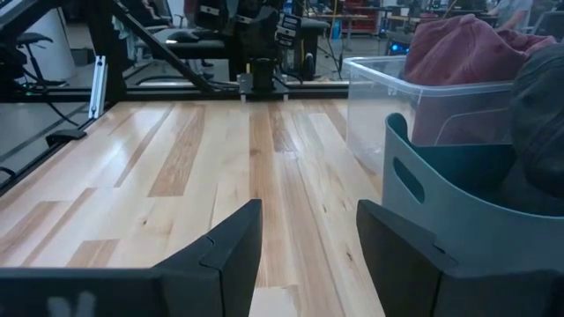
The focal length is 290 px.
Along the gripper's pointing direction, how far is the fingertip plane from the dark hat located at (540,114)? A rough figure will do.
18 cm
From the jaws, how far left or right is the maroon hat located at (463,51)? A rough figure will do.
Right 22 cm
How far is the maroon hat located at (463,51) displaced vertically from the end effector's aim, in the end effector frame? A rough figure will do.
Up 6 cm
